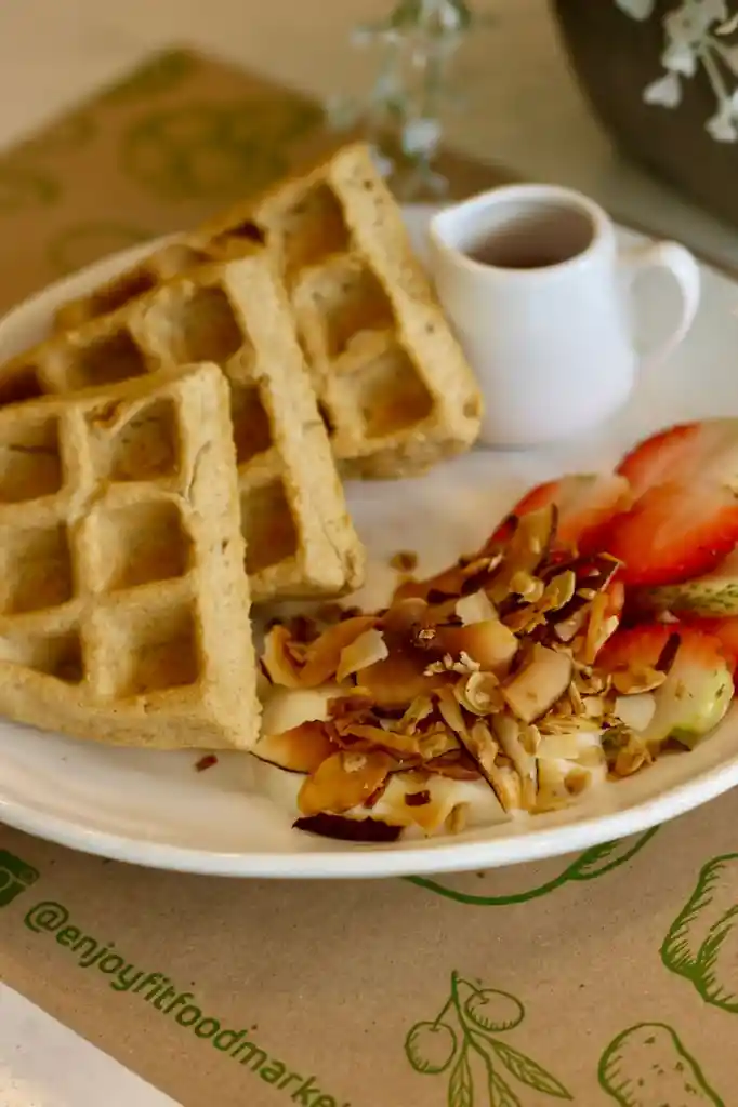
Query: Would you say the toasted coconut flake at (524, 550) sits under 23 centimetres away from the camera? Return JSON.
Result: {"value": false}
Query: Give me the depth of the waffle at (342, 314). Give it in cm. Return JSON.
Result: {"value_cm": 46.4}
Query: how far away is the point at (420, 529) from the camera in this shot
Give it in cm. Return JSON.
Result: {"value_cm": 45.2}
Query: Which of the point at (221, 852) and the red strawberry slice at (575, 507) is at the front, depth-wise? Return JSON.
Result: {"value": "point at (221, 852)"}
Query: distance camera the point at (106, 457)
Give it in cm. Return JSON.
Result: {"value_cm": 41.5}
